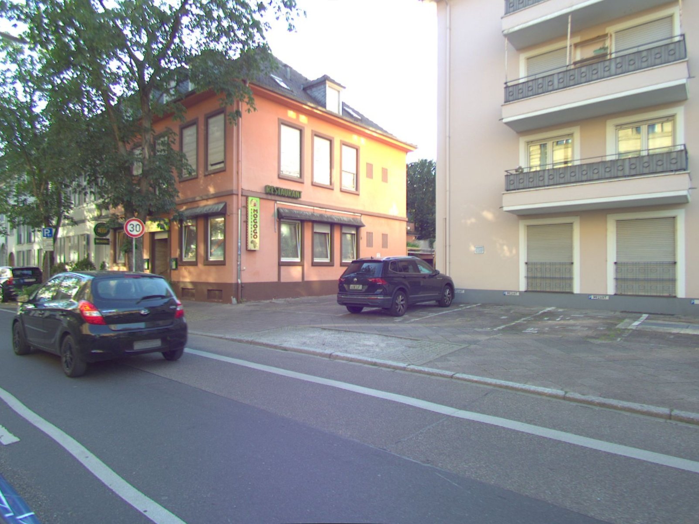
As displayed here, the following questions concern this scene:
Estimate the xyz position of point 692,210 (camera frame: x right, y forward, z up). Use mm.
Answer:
(8882, 11600, 1303)

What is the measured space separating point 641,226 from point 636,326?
3963 mm

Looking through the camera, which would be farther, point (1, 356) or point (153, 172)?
point (153, 172)

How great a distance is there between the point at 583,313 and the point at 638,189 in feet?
11.2

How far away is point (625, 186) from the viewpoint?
1148 centimetres

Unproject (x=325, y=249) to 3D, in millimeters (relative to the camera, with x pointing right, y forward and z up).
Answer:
(-1185, 20972, 613)

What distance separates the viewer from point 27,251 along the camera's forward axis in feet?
110

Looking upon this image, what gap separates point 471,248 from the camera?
1535 cm

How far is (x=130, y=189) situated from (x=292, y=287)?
7452mm

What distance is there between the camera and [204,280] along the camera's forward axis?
1739cm

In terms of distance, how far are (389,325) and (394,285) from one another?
50.6 inches

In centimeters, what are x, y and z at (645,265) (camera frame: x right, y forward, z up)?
(815, 1230, -10)

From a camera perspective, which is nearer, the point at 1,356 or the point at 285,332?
the point at 1,356

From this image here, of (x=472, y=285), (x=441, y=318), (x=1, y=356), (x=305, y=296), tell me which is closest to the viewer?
(x=1, y=356)

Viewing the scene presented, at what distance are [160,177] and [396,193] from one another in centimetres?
1433

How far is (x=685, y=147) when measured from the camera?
35.9ft

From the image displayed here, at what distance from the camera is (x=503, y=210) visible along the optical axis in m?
14.7

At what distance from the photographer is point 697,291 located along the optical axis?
1150 cm

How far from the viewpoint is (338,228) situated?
21.1 metres

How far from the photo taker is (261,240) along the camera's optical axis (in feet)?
57.1

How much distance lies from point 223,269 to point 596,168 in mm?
12712

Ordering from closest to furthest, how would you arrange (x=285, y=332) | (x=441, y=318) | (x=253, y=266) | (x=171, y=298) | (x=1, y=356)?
1. (x=171, y=298)
2. (x=1, y=356)
3. (x=285, y=332)
4. (x=441, y=318)
5. (x=253, y=266)

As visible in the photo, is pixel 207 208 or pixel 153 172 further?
pixel 207 208
